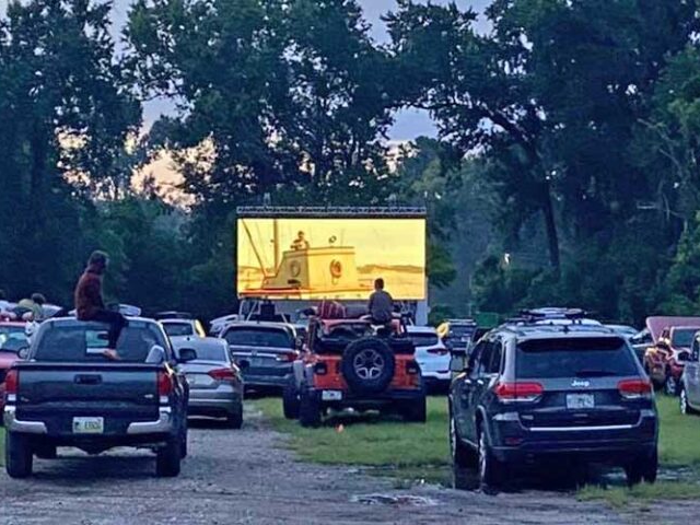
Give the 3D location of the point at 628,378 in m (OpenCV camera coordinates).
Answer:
(2.85, 1.19, 18.60)

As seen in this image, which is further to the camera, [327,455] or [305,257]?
[305,257]

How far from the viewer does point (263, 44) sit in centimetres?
7750

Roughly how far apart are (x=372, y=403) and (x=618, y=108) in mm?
46626

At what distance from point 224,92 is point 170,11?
4.93 meters

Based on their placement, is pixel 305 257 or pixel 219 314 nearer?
pixel 305 257

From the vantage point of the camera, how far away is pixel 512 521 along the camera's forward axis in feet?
52.4

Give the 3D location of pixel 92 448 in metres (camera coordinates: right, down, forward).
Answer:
(-2.80, 2.03, 19.79)

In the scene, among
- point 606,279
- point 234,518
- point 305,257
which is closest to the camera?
point 234,518

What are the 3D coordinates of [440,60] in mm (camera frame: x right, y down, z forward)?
(3727, -8336, 75130)

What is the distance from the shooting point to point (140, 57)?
3122 inches

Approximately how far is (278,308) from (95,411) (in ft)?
115

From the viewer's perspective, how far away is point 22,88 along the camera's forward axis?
78483 millimetres

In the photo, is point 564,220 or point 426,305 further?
point 564,220

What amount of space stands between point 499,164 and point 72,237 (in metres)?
18.5

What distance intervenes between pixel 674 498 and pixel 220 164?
201ft

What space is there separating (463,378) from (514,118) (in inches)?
2220

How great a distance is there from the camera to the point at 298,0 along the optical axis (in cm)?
7843

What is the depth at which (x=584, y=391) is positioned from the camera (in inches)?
725

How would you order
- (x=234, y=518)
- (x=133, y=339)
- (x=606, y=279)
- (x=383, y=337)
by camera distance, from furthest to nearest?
(x=606, y=279)
(x=383, y=337)
(x=133, y=339)
(x=234, y=518)

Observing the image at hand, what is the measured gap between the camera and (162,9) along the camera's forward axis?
78865 mm

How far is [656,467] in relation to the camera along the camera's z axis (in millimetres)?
19223

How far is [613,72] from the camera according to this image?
2850 inches
